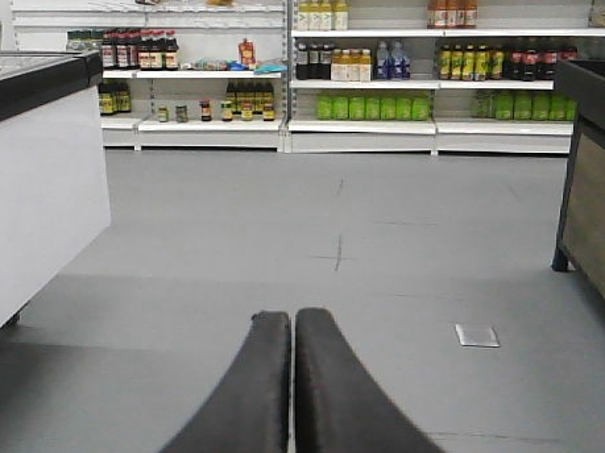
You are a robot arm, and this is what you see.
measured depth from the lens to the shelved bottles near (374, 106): 4.0 m
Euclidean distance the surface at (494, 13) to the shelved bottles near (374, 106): 0.9 m
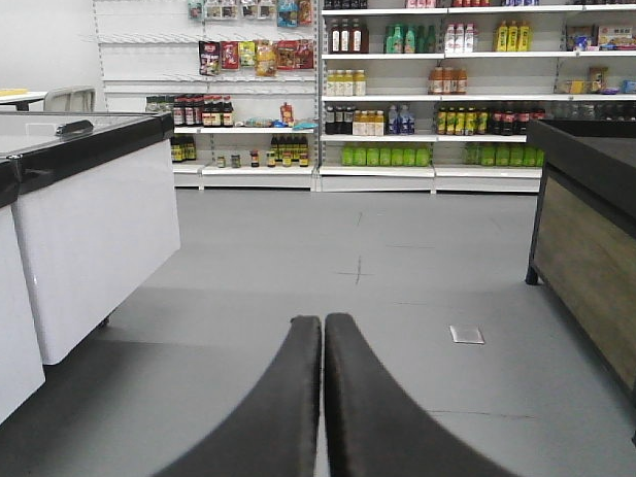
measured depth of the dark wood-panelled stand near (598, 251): 1.7 m
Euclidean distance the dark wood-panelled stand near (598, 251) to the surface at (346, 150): 2.6 m
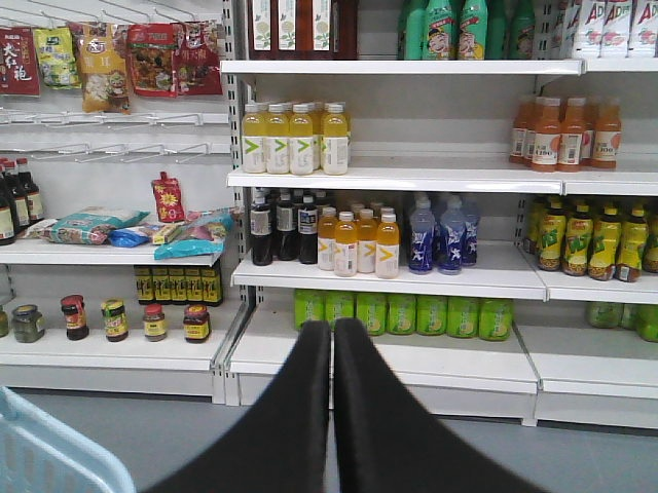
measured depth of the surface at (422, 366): 1.5 m
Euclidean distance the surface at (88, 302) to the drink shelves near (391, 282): 1.1 m
